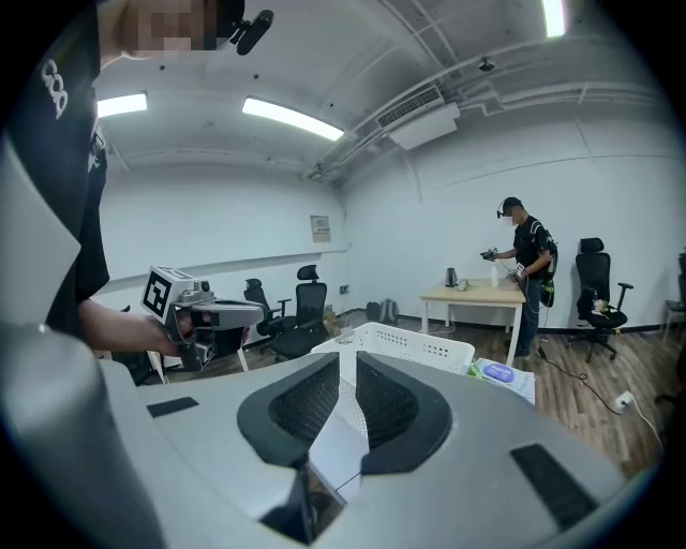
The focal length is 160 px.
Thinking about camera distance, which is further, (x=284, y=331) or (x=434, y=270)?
(x=434, y=270)

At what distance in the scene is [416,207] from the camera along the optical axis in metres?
2.430

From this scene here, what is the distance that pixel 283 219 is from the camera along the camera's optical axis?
2.757 m

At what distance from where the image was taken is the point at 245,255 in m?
2.345

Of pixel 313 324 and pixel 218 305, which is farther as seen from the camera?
pixel 313 324

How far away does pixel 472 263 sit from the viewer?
194.8cm

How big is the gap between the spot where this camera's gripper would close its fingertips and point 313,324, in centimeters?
149.2

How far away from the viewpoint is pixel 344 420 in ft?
1.191

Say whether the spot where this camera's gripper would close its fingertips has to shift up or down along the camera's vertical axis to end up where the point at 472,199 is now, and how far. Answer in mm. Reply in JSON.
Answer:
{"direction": "up", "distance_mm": 1080}

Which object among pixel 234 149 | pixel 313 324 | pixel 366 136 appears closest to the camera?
pixel 313 324

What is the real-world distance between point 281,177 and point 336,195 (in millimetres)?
1296

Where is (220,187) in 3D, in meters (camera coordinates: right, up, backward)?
(-1.982, 1.381, -2.031)

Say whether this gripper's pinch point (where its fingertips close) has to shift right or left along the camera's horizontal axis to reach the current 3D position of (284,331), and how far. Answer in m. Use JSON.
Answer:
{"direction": "left", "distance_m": 0.745}

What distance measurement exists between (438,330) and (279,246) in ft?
9.690

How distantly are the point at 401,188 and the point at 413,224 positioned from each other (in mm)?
692

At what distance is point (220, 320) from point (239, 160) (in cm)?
312.9

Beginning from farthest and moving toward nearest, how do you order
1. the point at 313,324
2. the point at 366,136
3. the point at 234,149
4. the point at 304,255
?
the point at 304,255 > the point at 366,136 > the point at 234,149 > the point at 313,324

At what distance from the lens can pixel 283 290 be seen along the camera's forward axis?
2808mm

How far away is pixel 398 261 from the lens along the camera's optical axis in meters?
2.831

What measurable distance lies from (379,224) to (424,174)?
3.923 ft

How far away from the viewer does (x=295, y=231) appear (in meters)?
2.907

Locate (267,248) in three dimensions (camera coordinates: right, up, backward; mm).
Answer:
(-1304, 429, -2573)

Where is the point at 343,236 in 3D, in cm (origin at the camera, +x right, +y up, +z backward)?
(-2.3, 85.0, -364.5)

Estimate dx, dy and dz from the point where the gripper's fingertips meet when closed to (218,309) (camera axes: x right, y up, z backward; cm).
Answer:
(-16.3, 0.5, -7.7)

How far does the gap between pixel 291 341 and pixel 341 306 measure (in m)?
2.039

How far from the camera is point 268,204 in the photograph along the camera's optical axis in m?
2.569

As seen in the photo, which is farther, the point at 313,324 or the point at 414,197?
the point at 414,197
